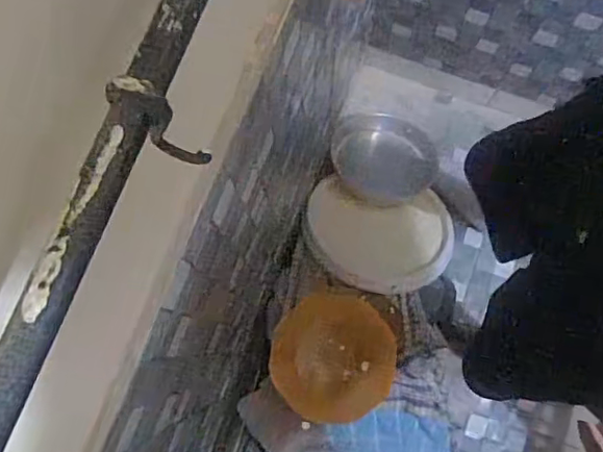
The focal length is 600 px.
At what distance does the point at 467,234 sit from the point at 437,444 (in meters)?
0.445

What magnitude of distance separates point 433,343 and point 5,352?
1.037 metres

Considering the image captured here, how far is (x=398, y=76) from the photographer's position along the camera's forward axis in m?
1.376

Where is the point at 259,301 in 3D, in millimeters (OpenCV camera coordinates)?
(-78, 143, 1141)

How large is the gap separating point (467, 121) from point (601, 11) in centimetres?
45.2

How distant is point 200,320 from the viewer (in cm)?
109.4

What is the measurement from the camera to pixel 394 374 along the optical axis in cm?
114.2

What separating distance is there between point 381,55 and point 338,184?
0.300m

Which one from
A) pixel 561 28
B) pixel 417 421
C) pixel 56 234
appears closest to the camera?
pixel 56 234

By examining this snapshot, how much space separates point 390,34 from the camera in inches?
48.68

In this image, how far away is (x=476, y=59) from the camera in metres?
1.219

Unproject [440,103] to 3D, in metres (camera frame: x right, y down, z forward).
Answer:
(0.324, -0.286, 1.402)

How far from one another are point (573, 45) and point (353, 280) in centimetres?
58.1

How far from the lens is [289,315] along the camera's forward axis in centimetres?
114.3

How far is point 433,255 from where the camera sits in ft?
4.032

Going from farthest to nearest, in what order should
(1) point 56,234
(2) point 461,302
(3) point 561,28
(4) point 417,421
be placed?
(2) point 461,302 → (4) point 417,421 → (3) point 561,28 → (1) point 56,234

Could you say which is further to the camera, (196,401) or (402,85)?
(402,85)

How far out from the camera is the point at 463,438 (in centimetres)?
122.7

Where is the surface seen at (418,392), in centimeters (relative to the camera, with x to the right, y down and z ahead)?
(22.5, 32.0, 115.9)

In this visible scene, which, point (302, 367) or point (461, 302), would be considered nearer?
point (302, 367)

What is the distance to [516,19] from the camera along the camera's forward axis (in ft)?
3.445

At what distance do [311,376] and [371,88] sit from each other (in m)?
0.656
